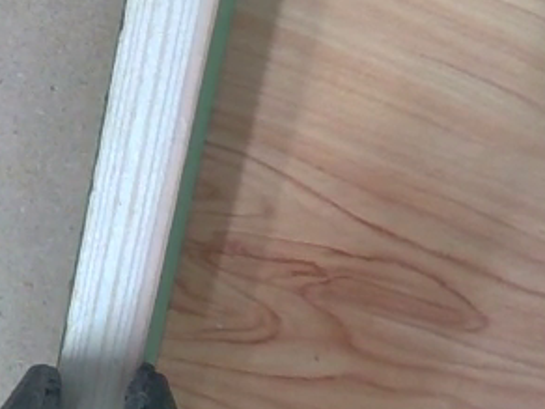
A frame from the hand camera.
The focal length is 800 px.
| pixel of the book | (165, 75) |
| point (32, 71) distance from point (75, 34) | 0.011 m. |
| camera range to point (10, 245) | 0.155 m. |
